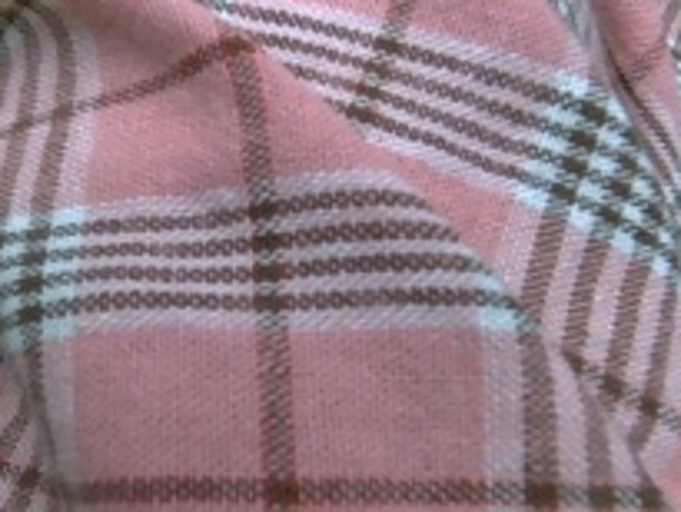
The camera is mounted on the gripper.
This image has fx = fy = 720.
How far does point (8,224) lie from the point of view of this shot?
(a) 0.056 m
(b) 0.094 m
(a)
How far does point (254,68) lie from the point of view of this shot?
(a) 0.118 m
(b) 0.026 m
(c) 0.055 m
(c)
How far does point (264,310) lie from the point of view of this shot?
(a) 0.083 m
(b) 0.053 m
(b)
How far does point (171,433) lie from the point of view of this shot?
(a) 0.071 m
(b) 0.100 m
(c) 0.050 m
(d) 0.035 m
(c)
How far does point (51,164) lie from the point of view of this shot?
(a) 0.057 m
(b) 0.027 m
(a)
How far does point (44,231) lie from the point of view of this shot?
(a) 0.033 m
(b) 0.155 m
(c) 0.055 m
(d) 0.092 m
(c)
